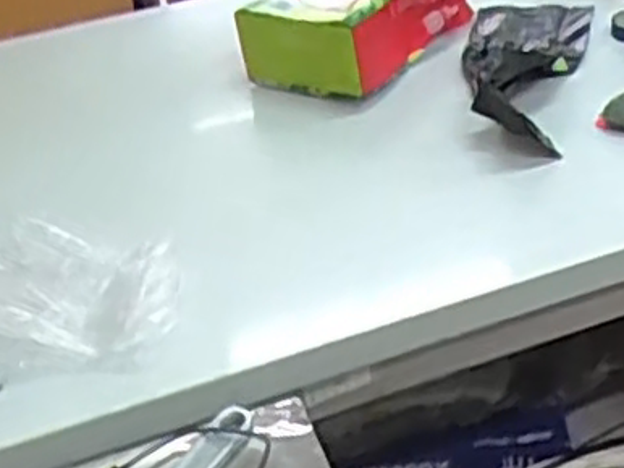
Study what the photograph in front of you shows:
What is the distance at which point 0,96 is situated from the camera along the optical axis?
1.21 m

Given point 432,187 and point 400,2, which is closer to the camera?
point 432,187

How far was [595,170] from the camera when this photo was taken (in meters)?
1.00

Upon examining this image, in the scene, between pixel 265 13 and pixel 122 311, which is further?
pixel 265 13

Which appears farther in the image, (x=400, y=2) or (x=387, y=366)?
(x=400, y=2)

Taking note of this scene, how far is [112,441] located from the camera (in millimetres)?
831

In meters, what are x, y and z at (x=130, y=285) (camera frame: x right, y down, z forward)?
(-0.154, 0.043, 0.886)

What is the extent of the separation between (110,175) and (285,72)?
0.758 feet

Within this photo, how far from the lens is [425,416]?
1.22 meters

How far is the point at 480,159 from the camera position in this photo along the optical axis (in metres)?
1.03

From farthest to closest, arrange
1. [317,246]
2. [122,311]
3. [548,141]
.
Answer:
[317,246], [548,141], [122,311]

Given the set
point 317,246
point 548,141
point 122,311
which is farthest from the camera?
point 317,246

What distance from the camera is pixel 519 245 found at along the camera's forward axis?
3.388ft

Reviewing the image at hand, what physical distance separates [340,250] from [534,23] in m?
0.39

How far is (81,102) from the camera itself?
121.1 cm

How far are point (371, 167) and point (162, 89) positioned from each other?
289 mm

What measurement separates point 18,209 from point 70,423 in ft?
1.43

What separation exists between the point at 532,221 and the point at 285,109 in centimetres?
30.1

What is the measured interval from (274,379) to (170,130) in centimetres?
42.8

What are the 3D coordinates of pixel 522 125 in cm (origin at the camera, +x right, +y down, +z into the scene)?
(21.5, -11.0, 102.8)

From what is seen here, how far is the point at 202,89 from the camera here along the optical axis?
1.19 m

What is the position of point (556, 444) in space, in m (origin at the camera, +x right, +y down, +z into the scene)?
(0.280, 0.239, 1.169)

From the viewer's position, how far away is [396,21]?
1152 mm
